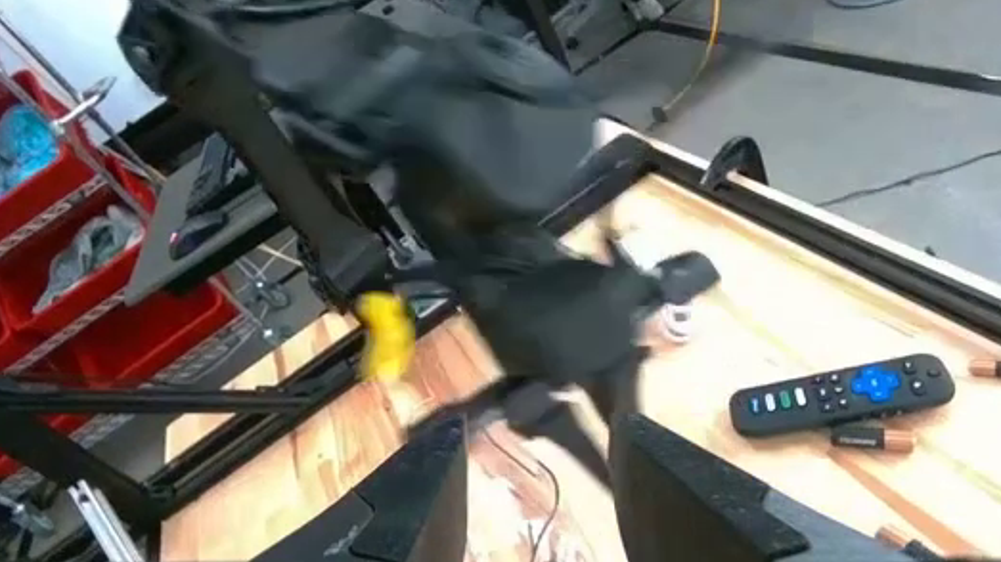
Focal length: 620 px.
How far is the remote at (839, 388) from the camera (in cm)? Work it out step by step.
Actual size ~ 3.9 cm
Edges: (836, 369), (846, 422)
Size in pixels = sqrt((846 - 836)**2 + (422 - 369)**2) = 54 px
Depth = focal length * actual size / size in pixels = 620 * 3.9 / 54 = 44.8 cm
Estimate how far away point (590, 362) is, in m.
0.278
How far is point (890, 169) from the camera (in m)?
1.769
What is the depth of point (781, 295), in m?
0.539
